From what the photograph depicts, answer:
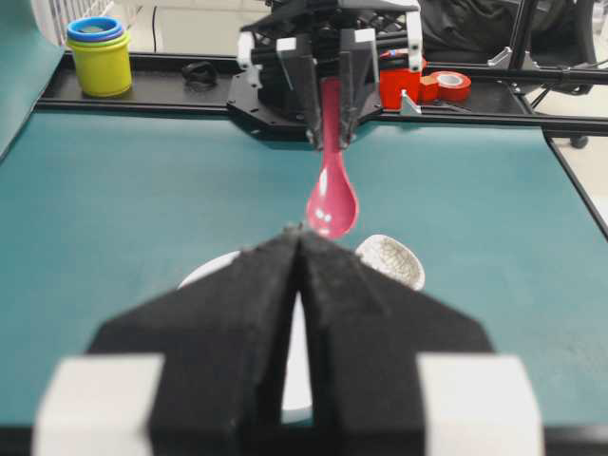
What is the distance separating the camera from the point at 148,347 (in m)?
0.066

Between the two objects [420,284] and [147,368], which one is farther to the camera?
[420,284]

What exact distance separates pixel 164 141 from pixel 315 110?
14.74 inches

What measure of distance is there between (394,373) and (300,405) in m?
0.376

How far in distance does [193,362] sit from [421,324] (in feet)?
0.085

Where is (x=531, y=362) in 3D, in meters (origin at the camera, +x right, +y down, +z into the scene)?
(0.188, 0.109, 0.476)

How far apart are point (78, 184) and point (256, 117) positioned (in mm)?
227

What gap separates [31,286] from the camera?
0.528m

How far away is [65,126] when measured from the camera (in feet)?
2.458

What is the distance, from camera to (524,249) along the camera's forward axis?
59.1 centimetres

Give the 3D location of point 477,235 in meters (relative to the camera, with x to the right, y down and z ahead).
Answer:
(0.185, 0.011, 0.607)

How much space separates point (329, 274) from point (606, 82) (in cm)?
97.2

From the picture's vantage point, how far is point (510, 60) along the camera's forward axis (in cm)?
93.3

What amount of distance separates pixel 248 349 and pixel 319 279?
0.024 meters

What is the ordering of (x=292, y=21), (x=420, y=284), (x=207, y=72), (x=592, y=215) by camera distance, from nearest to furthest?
1. (x=292, y=21)
2. (x=420, y=284)
3. (x=592, y=215)
4. (x=207, y=72)

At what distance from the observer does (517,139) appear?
2.511 feet

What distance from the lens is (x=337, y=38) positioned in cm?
39.4

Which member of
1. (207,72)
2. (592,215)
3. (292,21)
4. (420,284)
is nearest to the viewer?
(292,21)

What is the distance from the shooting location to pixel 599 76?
2.972 feet

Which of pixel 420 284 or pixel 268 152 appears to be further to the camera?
pixel 268 152

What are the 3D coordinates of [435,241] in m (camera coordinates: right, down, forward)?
(0.140, 0.018, 0.595)

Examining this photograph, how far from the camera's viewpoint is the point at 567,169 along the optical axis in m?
0.714
